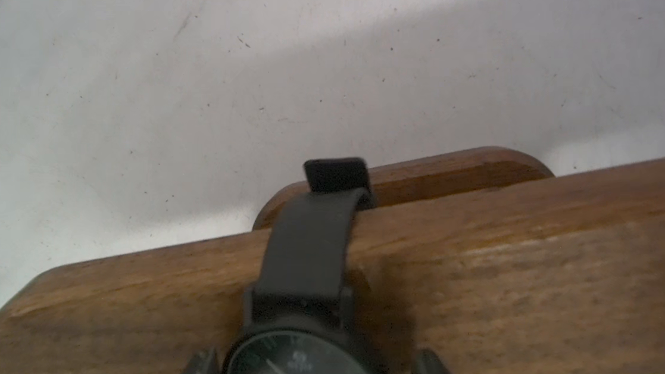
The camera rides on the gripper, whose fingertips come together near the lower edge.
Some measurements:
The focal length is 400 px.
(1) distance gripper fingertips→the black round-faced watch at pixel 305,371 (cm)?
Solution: 0.9 centimeters
